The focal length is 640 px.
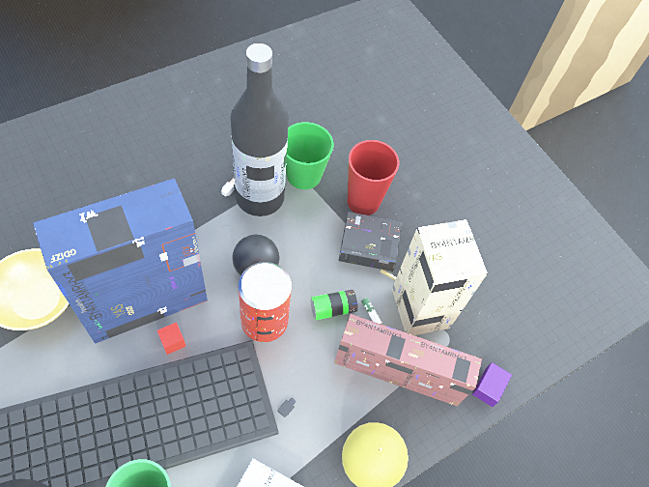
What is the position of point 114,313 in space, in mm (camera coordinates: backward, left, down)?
(-820, 267, 89)

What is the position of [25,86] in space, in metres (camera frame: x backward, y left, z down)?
(-1.912, 0.883, -0.464)

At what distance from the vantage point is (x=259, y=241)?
89.1cm

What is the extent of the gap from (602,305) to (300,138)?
528 mm

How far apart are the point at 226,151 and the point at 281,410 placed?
0.433 metres

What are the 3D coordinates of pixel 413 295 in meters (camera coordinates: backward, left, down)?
(-0.844, -0.118, 0.068)

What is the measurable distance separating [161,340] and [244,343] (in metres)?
0.109

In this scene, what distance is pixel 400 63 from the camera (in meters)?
1.172

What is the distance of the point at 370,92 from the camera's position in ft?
3.711

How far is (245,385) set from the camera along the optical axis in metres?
0.840

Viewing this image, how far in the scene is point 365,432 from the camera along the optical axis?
774mm

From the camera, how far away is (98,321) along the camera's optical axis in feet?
2.686

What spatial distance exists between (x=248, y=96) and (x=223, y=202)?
0.795 feet

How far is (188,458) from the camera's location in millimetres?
793

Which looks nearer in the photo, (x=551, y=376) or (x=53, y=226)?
(x=53, y=226)

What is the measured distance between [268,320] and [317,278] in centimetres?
14.8

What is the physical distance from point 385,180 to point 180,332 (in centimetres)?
35.2

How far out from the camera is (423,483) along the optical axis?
4.775 ft

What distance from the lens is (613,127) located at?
2038mm
